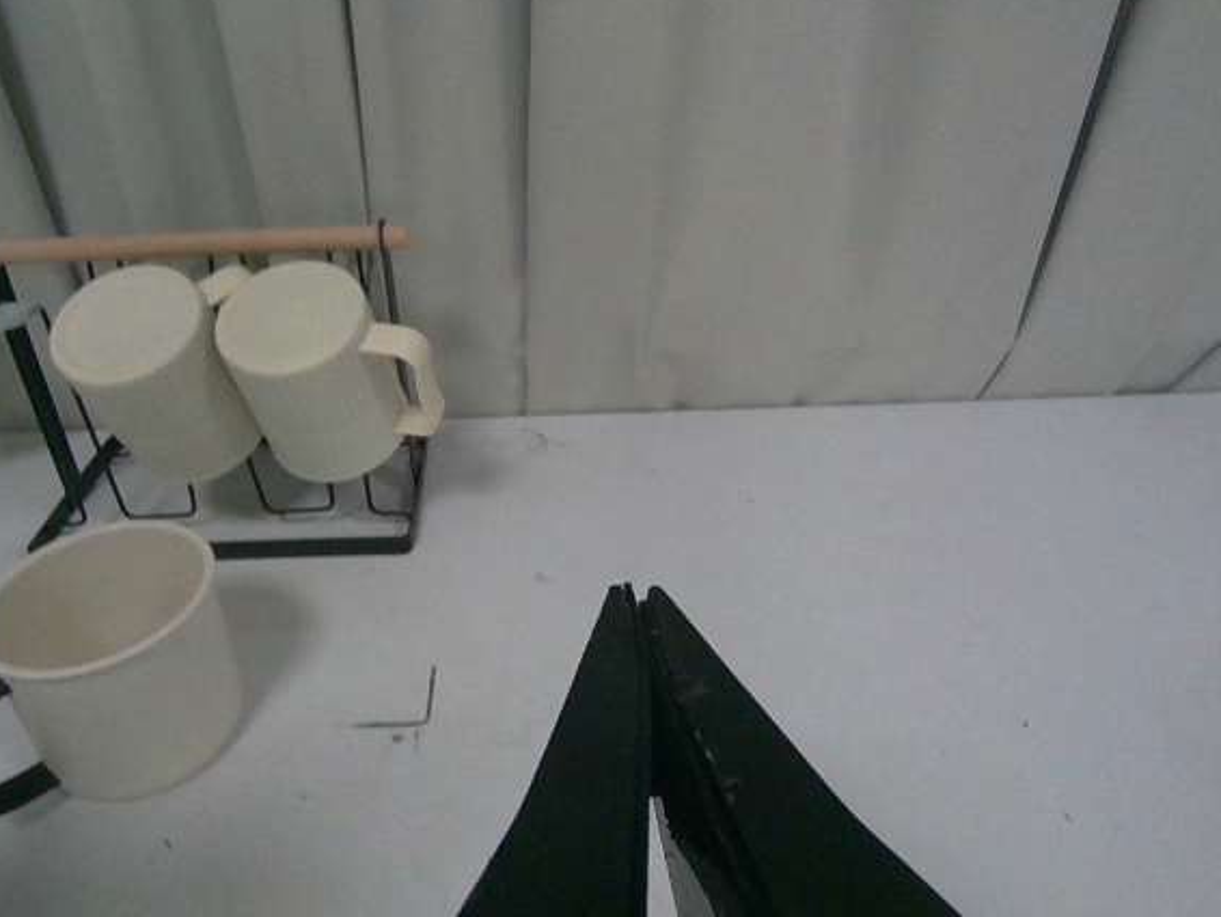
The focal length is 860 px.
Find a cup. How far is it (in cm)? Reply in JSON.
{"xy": [102, 635], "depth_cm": 40.7}
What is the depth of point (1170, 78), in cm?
48.1
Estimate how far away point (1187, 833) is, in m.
0.346
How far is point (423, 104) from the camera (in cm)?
48.5
